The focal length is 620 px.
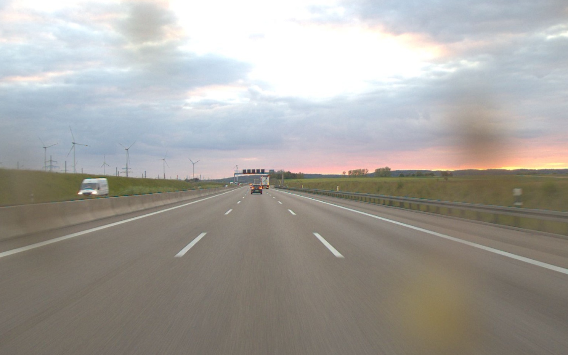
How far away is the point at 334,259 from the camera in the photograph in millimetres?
12716

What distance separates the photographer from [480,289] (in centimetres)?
916

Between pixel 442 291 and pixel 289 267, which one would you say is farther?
pixel 289 267

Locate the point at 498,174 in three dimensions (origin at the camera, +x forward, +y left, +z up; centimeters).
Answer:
(3456, -1202, 16)

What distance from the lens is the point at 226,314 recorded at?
7.22 m

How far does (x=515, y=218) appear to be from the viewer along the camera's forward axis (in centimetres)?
2358

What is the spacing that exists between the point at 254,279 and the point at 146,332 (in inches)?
147

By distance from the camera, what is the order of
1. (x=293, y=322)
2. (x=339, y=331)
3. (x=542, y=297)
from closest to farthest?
(x=339, y=331)
(x=293, y=322)
(x=542, y=297)

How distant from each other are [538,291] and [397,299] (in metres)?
2.33

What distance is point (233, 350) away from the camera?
560 cm

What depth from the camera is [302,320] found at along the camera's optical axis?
6.92 meters

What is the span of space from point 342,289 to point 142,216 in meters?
20.4

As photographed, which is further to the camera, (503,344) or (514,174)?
(514,174)

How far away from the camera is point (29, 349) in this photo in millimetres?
5612

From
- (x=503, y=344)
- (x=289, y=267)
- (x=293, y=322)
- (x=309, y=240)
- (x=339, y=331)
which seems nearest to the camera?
(x=503, y=344)

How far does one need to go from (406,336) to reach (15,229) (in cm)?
1319

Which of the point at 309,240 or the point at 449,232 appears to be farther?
the point at 449,232

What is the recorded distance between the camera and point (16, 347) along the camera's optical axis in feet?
18.5

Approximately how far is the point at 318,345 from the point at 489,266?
6981 mm

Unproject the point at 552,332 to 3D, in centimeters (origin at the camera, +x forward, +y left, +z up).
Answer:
(654, -284, -156)

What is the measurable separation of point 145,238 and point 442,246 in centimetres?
788

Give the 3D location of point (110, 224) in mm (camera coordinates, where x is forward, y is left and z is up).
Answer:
(22024, 6213, -1618)

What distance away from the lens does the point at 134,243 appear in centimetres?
1559
